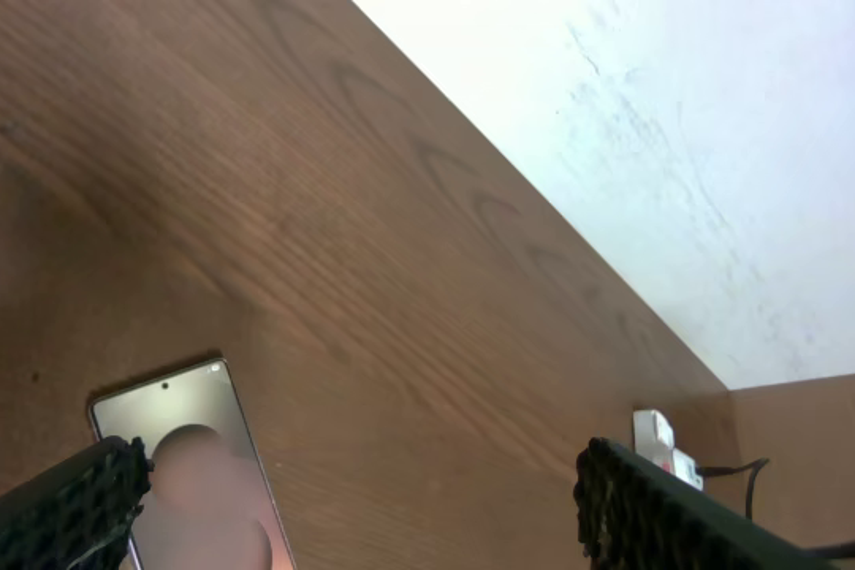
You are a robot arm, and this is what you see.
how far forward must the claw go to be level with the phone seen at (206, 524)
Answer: About 116 millimetres
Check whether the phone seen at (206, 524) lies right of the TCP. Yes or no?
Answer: No
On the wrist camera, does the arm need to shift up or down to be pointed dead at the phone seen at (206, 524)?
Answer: Down
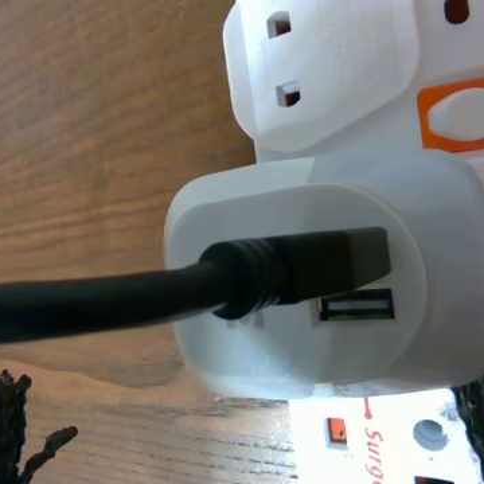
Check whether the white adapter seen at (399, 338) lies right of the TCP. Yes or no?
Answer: Yes
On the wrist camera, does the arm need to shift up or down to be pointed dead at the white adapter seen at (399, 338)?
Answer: Up
